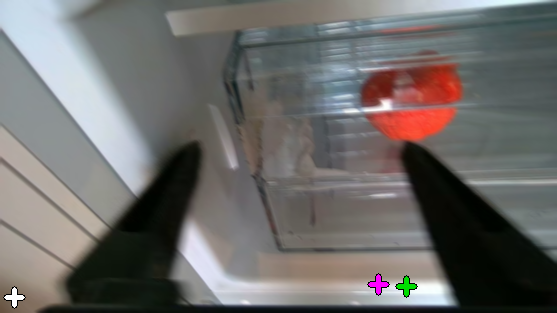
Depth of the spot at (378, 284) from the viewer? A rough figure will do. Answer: 0.18 meters or so.
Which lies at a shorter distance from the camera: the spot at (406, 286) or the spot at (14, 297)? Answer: The spot at (406, 286) is closer to the camera.
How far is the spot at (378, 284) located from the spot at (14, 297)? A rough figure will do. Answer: Best guess: 0.33 meters.
